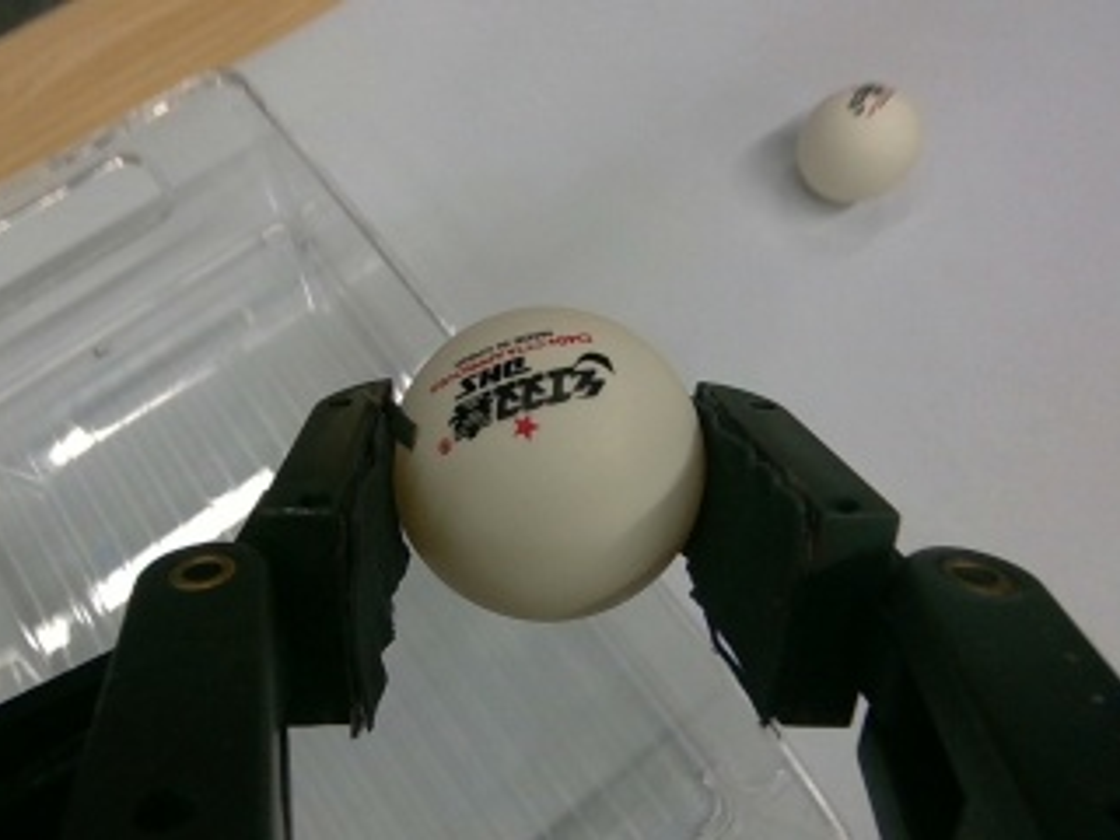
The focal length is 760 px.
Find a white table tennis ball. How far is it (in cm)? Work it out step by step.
Pixel: (862, 131)
Edge pixels: (859, 85), (859, 197)
Size in the image = 197 - 85 = 112 px
Physical size ≈ 3.7 cm
Distance from the camera = focal length * physical size / size in the image = 760 * 3.7 / 112 = 25.1 cm
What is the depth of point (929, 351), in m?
0.268
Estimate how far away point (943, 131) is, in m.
0.295
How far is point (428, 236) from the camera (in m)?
0.284
